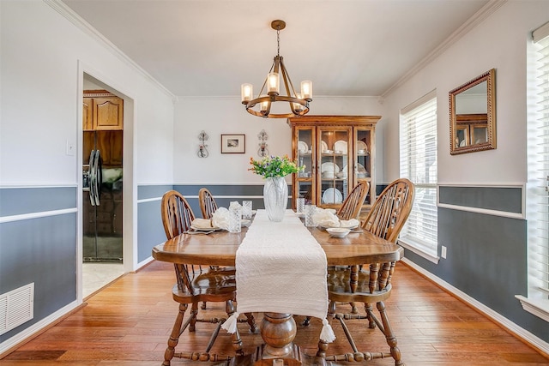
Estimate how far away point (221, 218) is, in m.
1.55
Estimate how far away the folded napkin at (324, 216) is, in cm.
166.5
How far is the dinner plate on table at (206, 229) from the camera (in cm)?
153.9
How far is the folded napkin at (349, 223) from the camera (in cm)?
167.9
